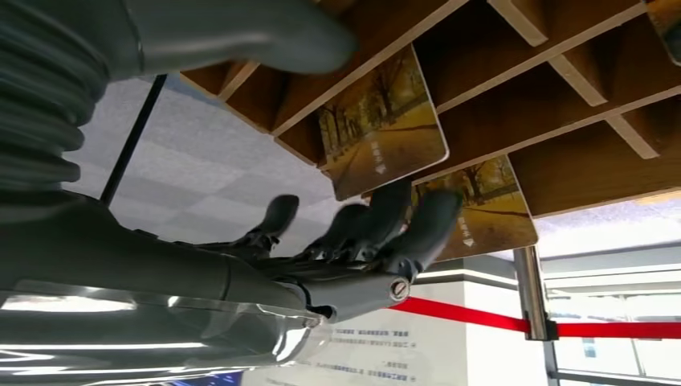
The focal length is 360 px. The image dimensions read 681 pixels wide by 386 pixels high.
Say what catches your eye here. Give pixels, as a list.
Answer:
- card (384, 135)

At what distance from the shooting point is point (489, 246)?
16.7 centimetres
